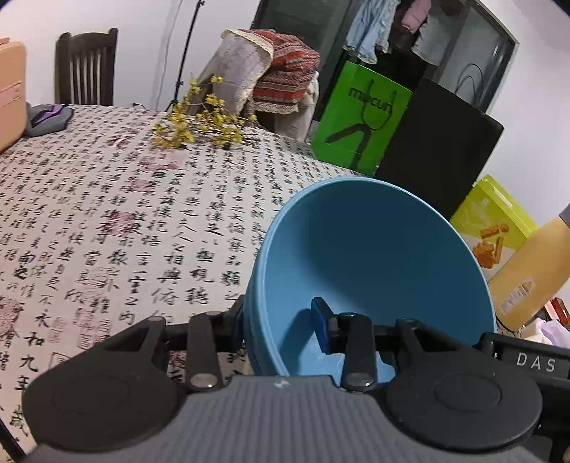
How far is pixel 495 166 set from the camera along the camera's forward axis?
2.096 m

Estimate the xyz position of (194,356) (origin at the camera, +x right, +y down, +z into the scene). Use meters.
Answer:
(-0.026, 0.035, 0.070)

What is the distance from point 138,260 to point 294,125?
1116mm

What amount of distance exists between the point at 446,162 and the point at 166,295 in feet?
2.254

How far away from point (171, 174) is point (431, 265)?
0.409 m

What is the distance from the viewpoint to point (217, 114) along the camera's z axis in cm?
51.6

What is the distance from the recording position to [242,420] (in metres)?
0.046

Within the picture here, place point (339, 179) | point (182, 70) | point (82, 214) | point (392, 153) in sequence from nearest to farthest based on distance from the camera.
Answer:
1. point (339, 179)
2. point (82, 214)
3. point (392, 153)
4. point (182, 70)

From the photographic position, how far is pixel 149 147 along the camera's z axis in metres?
0.464

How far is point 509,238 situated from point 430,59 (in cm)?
283.3

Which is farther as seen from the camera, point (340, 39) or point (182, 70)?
point (340, 39)

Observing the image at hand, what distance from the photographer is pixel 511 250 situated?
446 millimetres

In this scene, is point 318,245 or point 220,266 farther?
point 220,266

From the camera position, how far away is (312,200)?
0.144 m

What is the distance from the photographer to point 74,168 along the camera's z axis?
34.7cm

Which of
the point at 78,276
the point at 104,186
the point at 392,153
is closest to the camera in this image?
the point at 78,276

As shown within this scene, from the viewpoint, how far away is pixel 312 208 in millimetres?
148

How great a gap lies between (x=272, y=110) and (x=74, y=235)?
39.53 inches

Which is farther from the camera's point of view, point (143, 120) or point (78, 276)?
point (143, 120)

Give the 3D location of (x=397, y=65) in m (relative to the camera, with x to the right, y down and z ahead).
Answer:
(1.311, -1.963, 2.370)

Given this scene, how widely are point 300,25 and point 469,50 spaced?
5.418ft

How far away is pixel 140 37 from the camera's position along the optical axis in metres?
1.044

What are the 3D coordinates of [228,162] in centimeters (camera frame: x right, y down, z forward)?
(-10.7, -14.8, 50.8)
